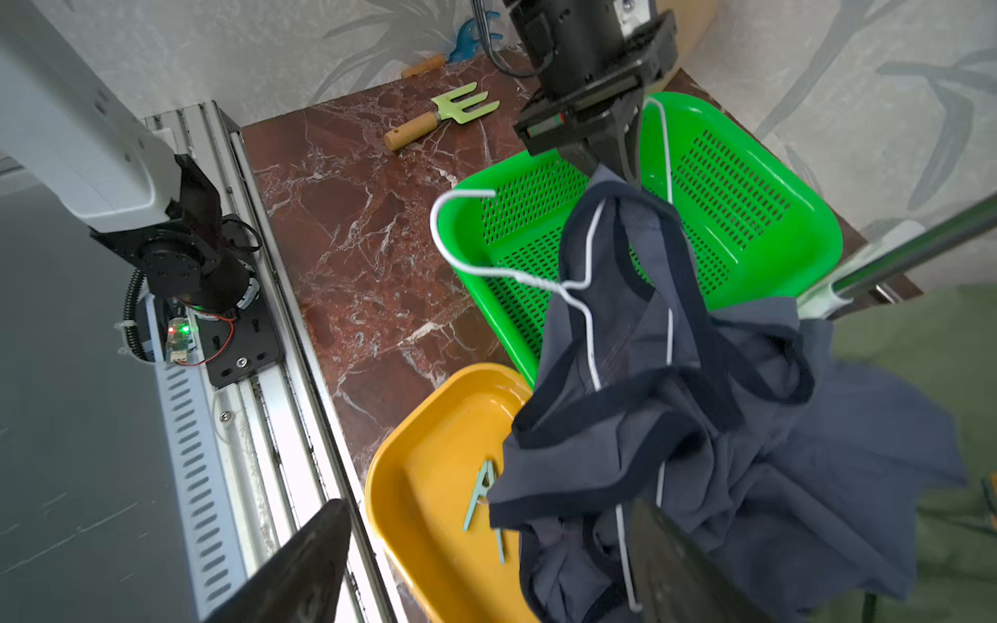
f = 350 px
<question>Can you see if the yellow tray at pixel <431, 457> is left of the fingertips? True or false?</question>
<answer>True</answer>
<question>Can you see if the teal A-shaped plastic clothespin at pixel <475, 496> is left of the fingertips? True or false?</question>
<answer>True</answer>
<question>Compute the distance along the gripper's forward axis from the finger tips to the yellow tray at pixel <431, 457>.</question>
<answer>The yellow tray at pixel <431, 457>: 18 centimeters.</answer>
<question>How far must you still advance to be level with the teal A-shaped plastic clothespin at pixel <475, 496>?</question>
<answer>15 centimeters along the approach axis.</answer>
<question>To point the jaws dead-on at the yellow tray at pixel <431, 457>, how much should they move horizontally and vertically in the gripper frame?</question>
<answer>The sideways and vertical offset from the gripper's axis to the yellow tray at pixel <431, 457> is 6 centimeters left and 18 centimeters down.</answer>
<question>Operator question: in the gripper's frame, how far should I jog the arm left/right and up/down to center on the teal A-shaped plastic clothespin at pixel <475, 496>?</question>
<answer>The gripper should go 1 centimeter to the left and 19 centimeters down.</answer>
